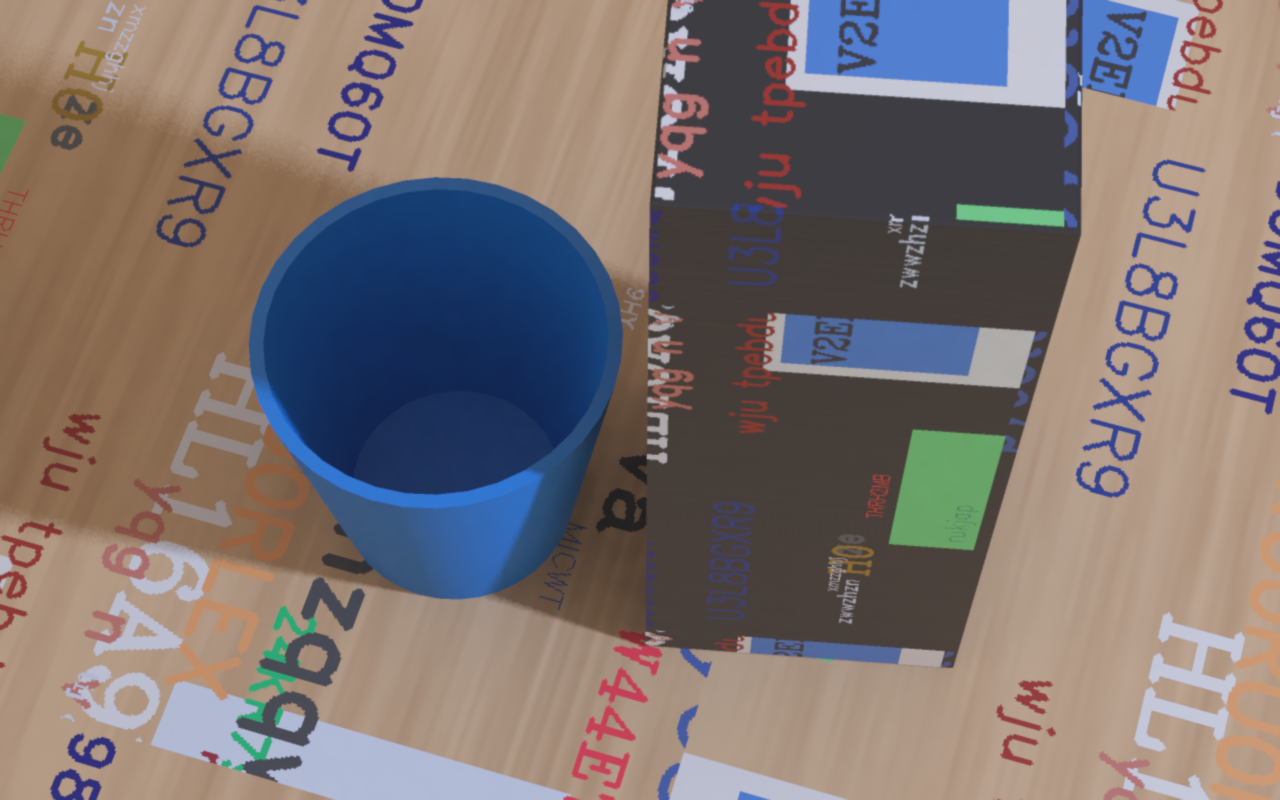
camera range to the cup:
62.8 centimetres
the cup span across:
7.6 centimetres
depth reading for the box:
46.1 centimetres
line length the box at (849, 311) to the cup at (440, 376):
18.6 centimetres
